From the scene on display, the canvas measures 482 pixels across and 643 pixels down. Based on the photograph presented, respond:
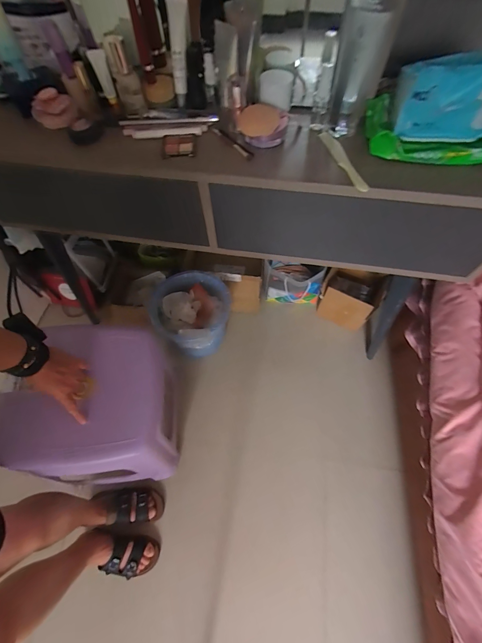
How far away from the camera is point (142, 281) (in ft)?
4.062

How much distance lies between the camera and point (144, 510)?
879 millimetres

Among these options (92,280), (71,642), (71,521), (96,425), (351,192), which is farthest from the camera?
(92,280)

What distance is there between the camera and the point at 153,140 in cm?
52.1

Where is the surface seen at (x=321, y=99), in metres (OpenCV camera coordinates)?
(0.138, -0.380, 0.480)

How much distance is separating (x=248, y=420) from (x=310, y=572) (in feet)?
1.534

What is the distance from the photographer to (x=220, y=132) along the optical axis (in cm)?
52.4

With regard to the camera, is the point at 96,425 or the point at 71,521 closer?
the point at 96,425

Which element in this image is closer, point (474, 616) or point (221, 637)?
point (474, 616)

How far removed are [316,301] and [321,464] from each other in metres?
0.604

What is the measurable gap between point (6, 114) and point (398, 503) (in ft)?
4.640

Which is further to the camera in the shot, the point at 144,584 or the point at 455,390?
the point at 144,584

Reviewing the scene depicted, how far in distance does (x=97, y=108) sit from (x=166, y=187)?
0.236m

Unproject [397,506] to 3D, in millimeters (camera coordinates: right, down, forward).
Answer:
(477, 564, 858)

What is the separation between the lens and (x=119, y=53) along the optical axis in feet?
1.646

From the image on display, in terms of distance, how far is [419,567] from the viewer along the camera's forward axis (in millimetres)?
783

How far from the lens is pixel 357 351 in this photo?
108.0 cm

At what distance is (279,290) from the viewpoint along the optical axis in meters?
1.193

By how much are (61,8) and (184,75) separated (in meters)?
0.307

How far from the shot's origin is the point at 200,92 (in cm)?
53.6

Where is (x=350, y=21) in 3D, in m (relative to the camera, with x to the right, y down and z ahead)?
(0.150, -0.410, 0.385)

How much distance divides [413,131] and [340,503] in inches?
39.08

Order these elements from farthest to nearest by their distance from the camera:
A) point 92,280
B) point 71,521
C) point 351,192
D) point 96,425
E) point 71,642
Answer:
point 92,280
point 71,642
point 71,521
point 96,425
point 351,192
